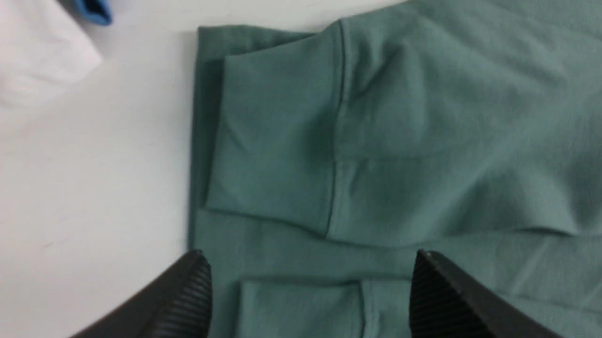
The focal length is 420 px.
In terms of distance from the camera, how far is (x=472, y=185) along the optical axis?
0.20 m

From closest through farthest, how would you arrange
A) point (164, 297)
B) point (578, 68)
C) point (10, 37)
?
point (164, 297) < point (10, 37) < point (578, 68)

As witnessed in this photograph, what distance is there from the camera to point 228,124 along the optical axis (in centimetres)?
19.3

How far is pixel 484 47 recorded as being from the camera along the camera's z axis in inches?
8.08

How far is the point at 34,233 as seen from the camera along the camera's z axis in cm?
19.3

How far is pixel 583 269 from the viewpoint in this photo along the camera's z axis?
7.54 inches

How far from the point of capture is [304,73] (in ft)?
0.63

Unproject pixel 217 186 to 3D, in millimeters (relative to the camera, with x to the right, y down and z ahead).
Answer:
(-39, 6, 193)

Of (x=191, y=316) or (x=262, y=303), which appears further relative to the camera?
(x=262, y=303)

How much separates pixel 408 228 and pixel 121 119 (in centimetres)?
14.3

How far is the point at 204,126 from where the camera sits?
199 mm

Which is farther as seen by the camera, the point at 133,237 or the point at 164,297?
the point at 133,237

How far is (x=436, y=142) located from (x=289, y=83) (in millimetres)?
71

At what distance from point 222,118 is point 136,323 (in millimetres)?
126

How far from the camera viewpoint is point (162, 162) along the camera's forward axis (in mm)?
198

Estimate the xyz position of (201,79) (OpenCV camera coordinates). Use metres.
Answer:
(-0.048, -0.045, 0.202)

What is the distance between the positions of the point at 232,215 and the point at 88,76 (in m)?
0.10

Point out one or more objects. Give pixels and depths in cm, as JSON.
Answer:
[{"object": "cuffs", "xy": [277, 141], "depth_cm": 19.2}]
